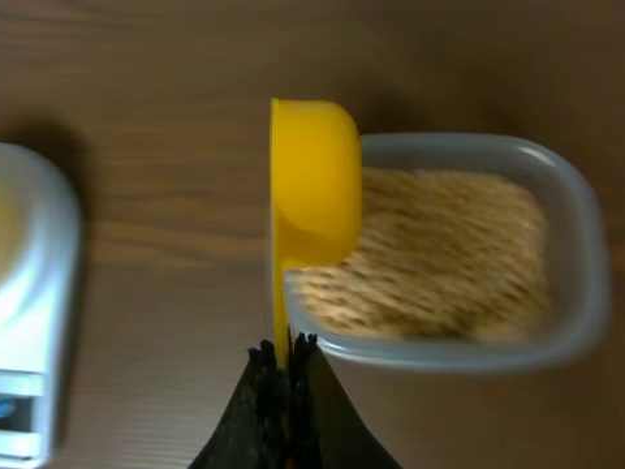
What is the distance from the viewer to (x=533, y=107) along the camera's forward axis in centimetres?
31.8

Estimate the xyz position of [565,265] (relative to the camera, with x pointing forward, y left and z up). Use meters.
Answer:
(0.231, -0.131, -0.016)

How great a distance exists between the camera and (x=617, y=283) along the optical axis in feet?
0.95

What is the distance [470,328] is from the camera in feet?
0.79

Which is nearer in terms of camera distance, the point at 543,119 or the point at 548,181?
the point at 548,181

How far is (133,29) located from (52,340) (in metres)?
0.26

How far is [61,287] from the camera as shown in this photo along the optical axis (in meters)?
0.27

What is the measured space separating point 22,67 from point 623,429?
0.51 m

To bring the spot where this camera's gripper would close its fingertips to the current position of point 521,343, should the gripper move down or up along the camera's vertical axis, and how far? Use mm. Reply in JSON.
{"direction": "down", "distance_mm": 20}

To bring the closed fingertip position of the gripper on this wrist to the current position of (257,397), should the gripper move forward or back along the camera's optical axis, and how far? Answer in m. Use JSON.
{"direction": "back", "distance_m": 0.018}

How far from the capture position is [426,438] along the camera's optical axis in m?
0.27

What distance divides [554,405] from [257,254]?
8.27 inches

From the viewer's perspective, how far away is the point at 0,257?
0.783ft

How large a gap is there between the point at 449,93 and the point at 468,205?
0.11 m

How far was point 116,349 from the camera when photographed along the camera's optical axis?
28.4 cm

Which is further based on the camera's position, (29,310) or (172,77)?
(172,77)

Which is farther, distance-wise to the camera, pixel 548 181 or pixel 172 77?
pixel 172 77

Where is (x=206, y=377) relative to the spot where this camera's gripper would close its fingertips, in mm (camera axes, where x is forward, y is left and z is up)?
(185, 63, -62)

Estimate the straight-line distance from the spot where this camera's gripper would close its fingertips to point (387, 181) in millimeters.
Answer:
170

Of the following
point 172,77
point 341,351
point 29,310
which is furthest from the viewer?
point 172,77

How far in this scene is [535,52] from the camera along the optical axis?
32.7 cm

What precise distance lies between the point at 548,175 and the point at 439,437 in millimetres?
168

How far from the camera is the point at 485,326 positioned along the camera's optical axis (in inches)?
9.59

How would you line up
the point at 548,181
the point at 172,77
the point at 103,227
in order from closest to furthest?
the point at 548,181, the point at 103,227, the point at 172,77

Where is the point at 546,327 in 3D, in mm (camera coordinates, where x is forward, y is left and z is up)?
(225, -118, -47)

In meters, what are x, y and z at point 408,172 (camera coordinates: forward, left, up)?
(0.247, -0.054, 0.035)
